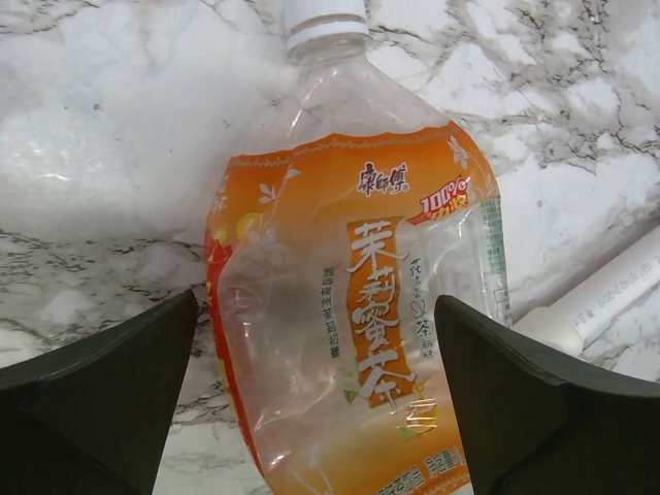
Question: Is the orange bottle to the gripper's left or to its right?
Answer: right

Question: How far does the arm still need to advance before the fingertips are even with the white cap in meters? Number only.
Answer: 0.080

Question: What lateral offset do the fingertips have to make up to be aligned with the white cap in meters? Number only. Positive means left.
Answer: -0.004

